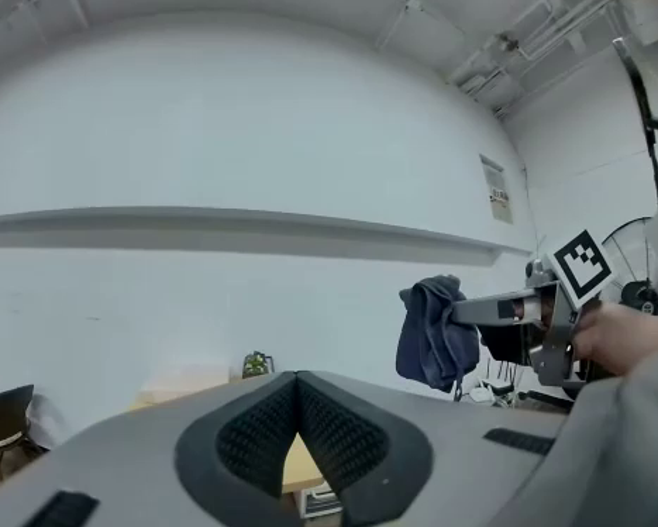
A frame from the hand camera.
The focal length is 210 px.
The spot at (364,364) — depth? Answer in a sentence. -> Seen from the camera, the spot at (364,364) lies at a depth of 1100 mm.
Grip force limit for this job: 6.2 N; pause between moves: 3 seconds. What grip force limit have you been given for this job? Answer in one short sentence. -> The grip force limit is 6.2 N.
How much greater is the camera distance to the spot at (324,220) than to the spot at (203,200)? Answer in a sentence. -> From the viewpoint, the spot at (324,220) is farther than the spot at (203,200) by approximately 243 mm.
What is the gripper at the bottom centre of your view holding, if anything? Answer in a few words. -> Nothing, it's empty
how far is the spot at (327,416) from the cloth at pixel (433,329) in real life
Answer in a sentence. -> The direct distance between the cloth at pixel (433,329) and the spot at (327,416) works out to 201 mm.
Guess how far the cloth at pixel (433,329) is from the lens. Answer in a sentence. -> In this image, the depth of the cloth at pixel (433,329) is roughly 238 mm.
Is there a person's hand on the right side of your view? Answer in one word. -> Yes
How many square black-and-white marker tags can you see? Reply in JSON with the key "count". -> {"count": 1}
